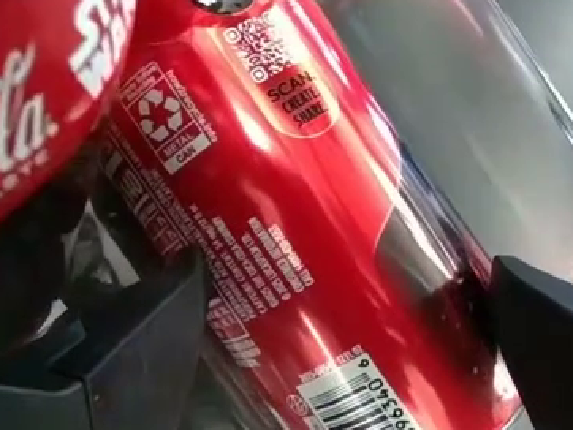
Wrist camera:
Is 4.5 centimetres more than the distance from the fingertips to the red cola can at [269, 174]? Yes or no? Yes.
